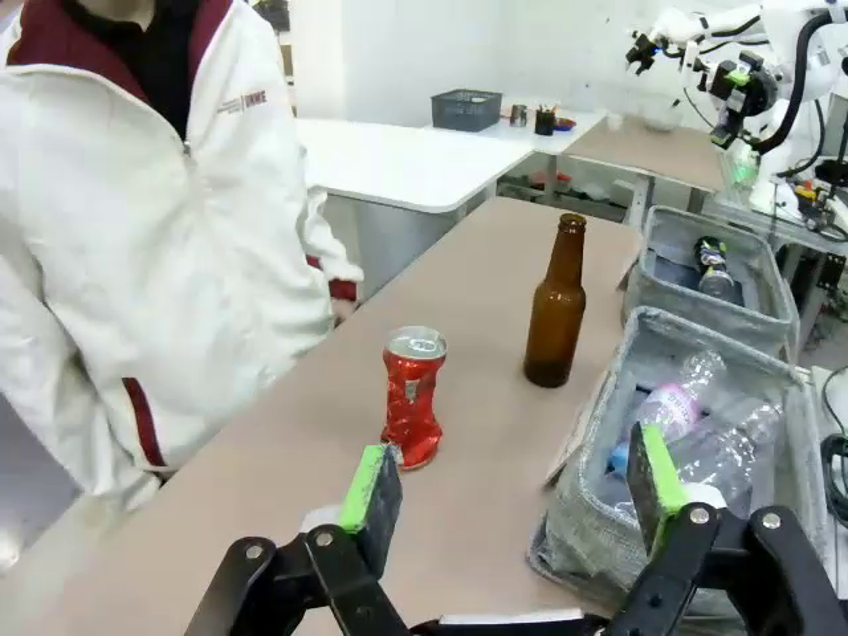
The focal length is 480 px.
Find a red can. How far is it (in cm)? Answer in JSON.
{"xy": [416, 350], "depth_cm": 38.4}
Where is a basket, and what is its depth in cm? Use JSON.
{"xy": [469, 111], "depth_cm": 174.8}
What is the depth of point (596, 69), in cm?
270.0
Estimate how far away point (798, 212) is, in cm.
135.2
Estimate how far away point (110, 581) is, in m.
0.32
